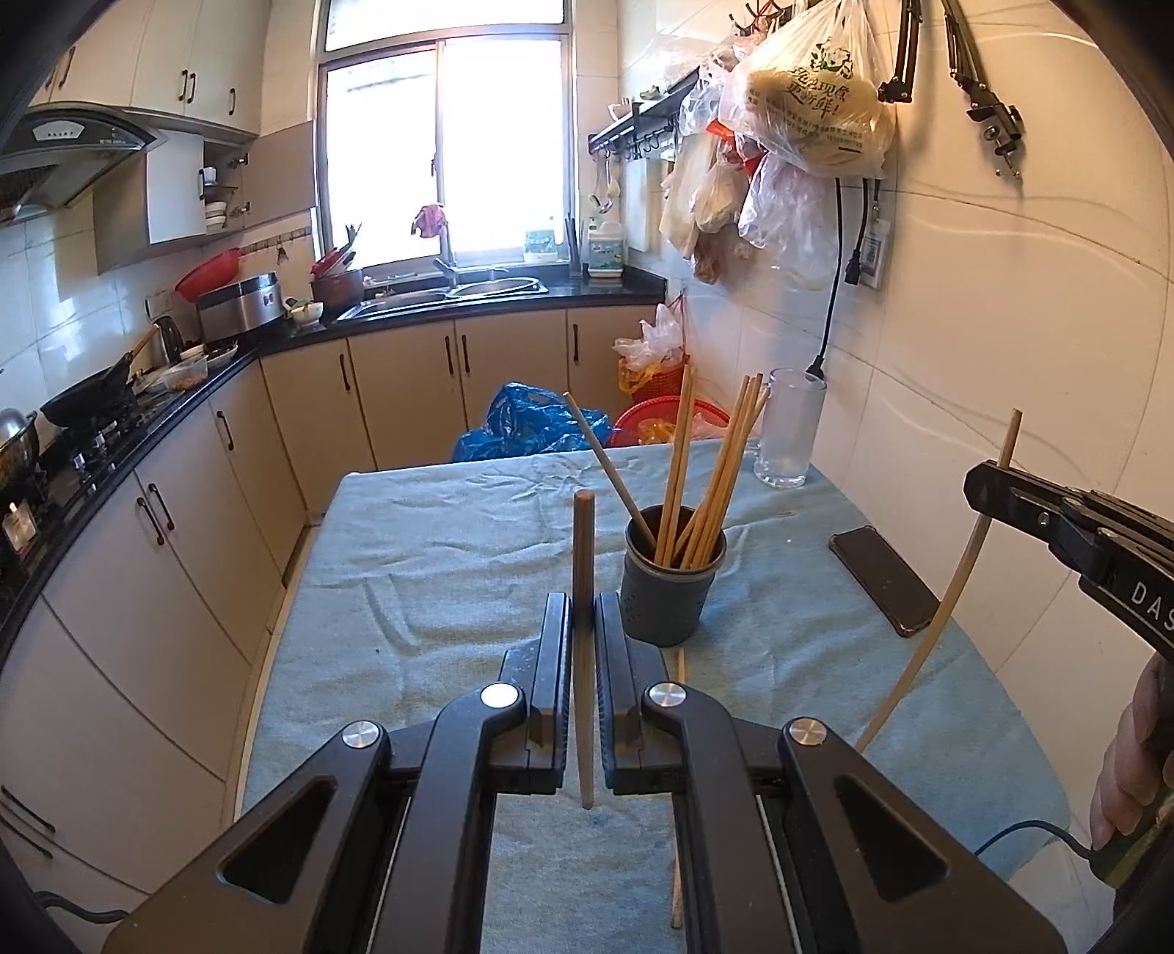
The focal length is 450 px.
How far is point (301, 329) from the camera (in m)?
1.306
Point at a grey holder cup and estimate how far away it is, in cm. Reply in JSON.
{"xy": [662, 601], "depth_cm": 34.2}
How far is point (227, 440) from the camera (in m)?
1.018
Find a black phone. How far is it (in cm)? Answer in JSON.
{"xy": [878, 568], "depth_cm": 43.6}
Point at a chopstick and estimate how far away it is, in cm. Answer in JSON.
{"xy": [637, 514], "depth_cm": 36.0}
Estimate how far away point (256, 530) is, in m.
1.164
